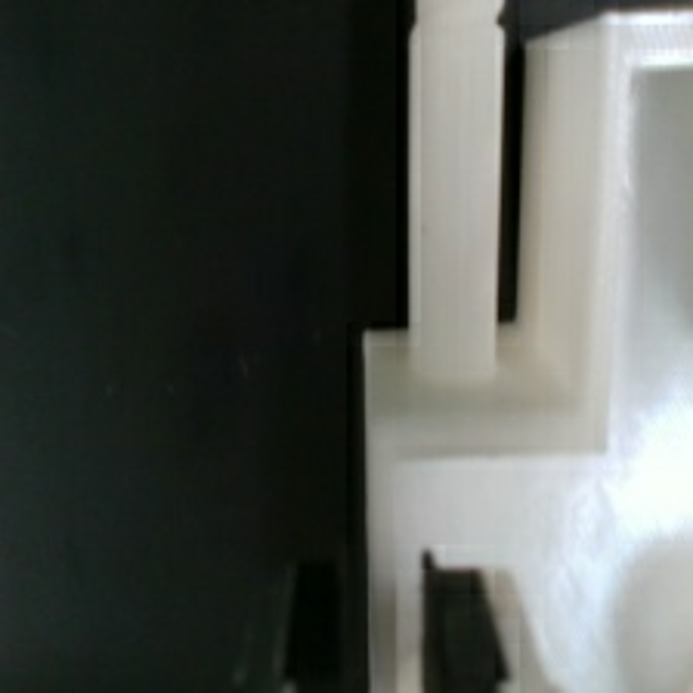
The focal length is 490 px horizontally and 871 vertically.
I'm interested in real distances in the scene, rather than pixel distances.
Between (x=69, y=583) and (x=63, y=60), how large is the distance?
62mm

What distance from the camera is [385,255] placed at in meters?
0.098

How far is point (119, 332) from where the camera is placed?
10.0 cm

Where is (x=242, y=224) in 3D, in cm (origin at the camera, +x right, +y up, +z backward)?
(-2.2, 1.3, -9.7)

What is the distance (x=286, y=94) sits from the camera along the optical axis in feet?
0.306

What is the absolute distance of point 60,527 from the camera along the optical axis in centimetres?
10.6

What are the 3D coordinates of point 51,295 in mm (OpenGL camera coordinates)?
(-60, 5, -99)

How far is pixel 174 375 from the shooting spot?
101mm

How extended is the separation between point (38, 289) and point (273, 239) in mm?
48

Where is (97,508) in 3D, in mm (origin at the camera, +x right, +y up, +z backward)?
(-55, -20, -106)

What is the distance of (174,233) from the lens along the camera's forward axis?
97 mm

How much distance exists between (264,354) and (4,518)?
0.199 ft

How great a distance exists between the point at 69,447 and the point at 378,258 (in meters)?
0.069

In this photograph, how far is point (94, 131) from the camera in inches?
3.71

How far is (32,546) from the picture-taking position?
0.107m

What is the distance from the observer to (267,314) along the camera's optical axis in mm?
99

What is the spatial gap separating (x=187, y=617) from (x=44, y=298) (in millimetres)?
48
